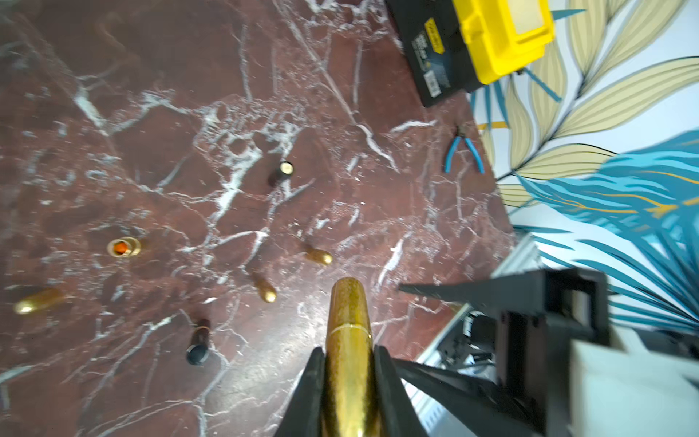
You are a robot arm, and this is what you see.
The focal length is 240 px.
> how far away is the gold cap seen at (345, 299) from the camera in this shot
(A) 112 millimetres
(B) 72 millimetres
(A) 112 millimetres
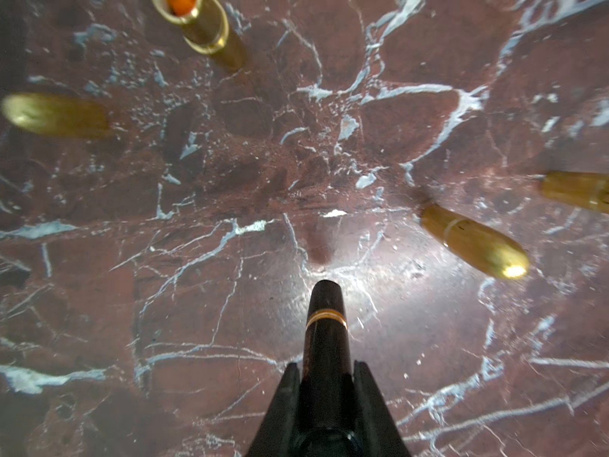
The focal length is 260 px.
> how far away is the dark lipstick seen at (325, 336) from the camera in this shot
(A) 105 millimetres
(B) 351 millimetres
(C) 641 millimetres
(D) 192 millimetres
(A) 105 millimetres
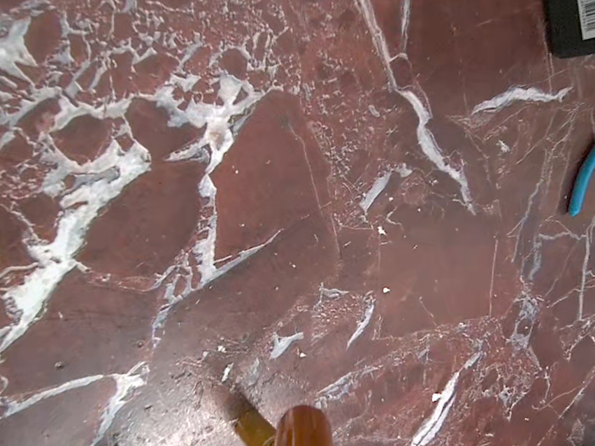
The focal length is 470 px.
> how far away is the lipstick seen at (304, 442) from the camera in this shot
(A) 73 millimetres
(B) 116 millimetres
(B) 116 millimetres
